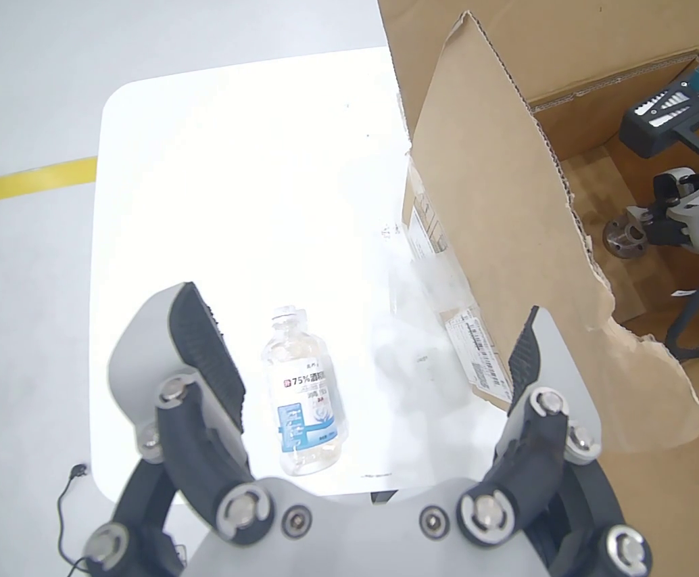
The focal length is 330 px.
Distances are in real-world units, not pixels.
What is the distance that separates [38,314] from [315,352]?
130.1 cm

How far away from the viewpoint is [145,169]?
473 millimetres

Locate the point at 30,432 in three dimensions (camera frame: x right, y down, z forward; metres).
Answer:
(-1.075, 0.481, 1.049)

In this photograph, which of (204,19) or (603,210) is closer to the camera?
(603,210)

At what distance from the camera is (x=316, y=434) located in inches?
12.95

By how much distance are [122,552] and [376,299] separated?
36.0 centimetres

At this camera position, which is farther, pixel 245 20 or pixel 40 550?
pixel 245 20

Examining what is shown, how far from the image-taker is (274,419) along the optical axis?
1.122 ft

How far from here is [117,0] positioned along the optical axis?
1.37 m

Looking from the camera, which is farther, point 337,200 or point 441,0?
point 337,200

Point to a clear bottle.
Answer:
[302, 400]

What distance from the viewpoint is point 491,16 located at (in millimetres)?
232

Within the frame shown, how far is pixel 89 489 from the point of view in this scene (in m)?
1.00

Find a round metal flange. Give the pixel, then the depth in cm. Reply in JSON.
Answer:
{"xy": [621, 237], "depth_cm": 37.6}

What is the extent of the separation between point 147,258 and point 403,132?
0.39 m

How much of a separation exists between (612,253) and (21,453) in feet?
5.54

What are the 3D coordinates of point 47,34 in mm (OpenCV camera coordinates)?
(-1339, -1121, 1364)

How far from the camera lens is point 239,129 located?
0.47 metres

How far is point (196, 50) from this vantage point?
1276 millimetres
